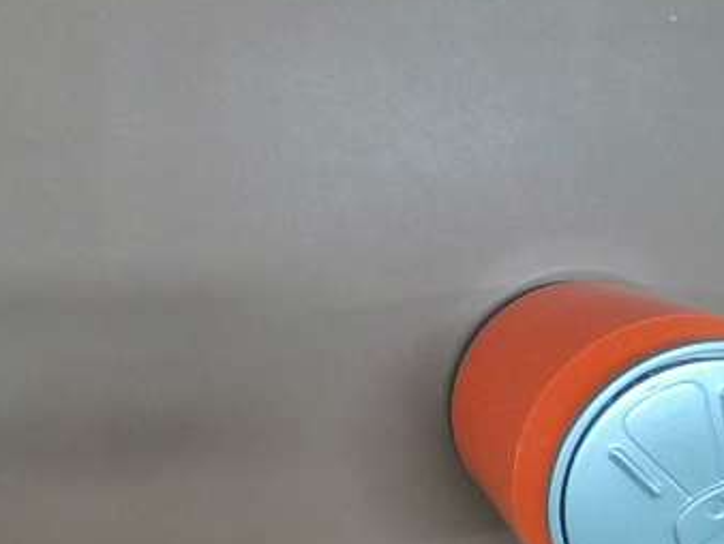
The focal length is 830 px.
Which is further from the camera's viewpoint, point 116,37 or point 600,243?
point 600,243

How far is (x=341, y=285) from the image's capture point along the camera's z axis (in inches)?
23.80

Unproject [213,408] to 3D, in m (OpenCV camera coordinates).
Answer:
(-0.111, 0.101, 0.606)

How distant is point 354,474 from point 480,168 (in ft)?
0.795

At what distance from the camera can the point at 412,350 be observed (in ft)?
2.016

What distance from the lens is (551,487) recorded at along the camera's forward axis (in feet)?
1.383

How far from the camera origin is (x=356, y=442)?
0.618 meters

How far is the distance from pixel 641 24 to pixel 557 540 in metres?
0.365

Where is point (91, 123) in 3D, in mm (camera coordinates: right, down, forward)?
(-190, -104, 576)

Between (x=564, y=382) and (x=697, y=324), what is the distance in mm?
72

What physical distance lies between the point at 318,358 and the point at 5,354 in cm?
23.2

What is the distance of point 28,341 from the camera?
588 mm

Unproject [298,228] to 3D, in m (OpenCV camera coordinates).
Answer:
(-0.046, -0.031, 0.598)

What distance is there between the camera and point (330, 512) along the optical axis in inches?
24.51

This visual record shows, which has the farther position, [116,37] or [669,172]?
[669,172]

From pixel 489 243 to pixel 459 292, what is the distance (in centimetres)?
4.1

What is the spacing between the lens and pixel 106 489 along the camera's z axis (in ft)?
1.985

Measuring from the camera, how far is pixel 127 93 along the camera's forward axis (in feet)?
1.891

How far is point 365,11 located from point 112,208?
22.2 centimetres

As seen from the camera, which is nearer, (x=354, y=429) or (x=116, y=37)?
(x=116, y=37)

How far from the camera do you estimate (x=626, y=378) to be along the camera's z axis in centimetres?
41.8
